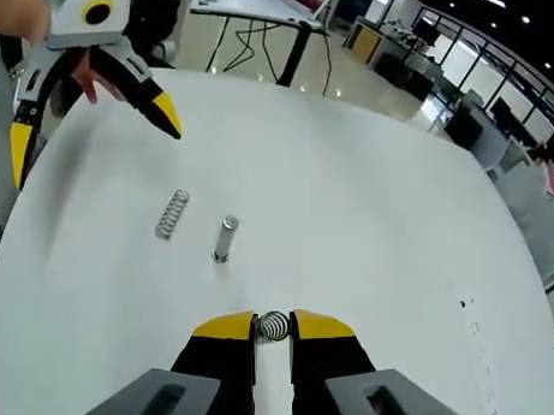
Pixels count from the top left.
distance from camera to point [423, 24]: 336.0 cm
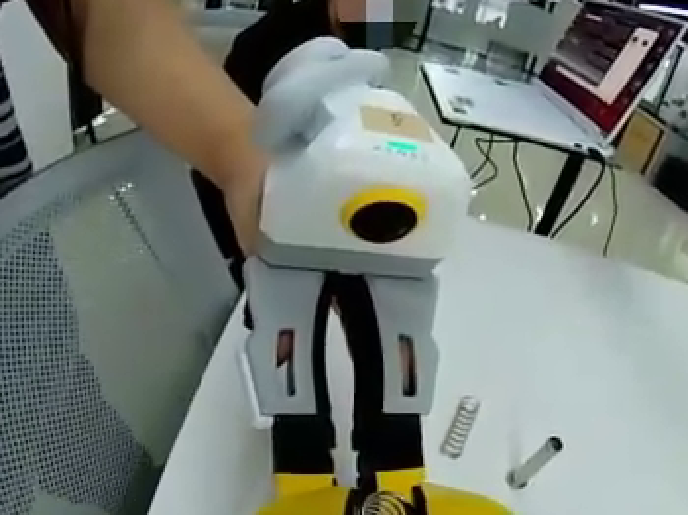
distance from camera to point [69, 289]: 22.2 cm
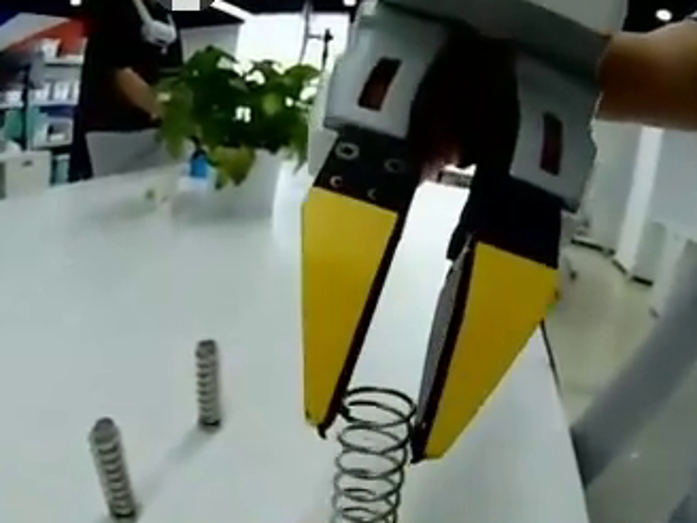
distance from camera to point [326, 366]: 8.5 cm
